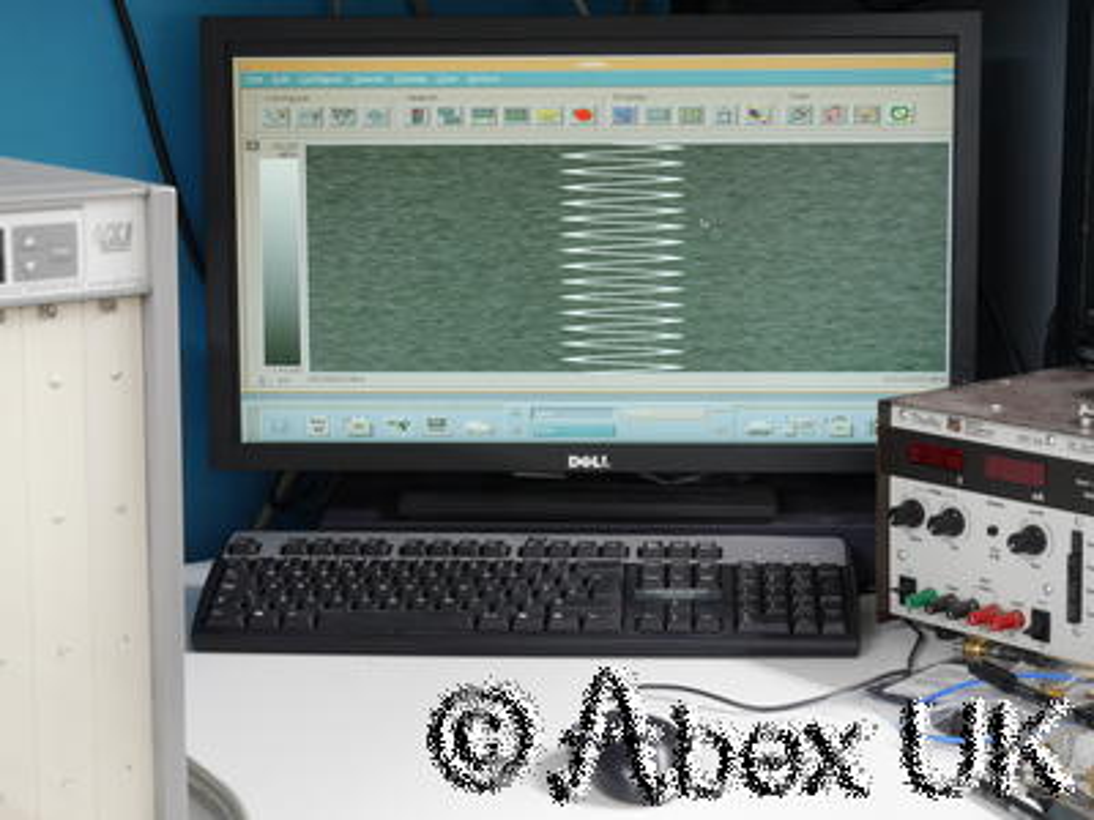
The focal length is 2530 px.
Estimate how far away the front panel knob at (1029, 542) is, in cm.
166.8
